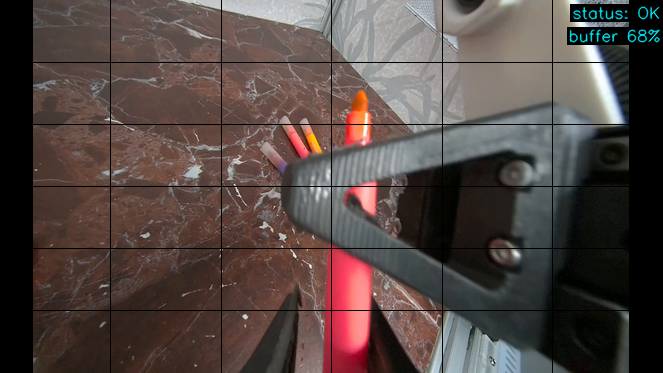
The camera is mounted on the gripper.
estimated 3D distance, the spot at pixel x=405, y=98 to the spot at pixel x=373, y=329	28.1 in
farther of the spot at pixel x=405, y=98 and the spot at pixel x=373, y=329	the spot at pixel x=405, y=98
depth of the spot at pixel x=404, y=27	24.1 in
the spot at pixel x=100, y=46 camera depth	10.8 in
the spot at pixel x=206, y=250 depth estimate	8.1 in
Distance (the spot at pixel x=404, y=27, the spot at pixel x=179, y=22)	22.3 in
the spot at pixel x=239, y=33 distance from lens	17.8 in
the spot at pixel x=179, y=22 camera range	14.9 in
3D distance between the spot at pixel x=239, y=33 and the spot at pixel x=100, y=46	9.8 in
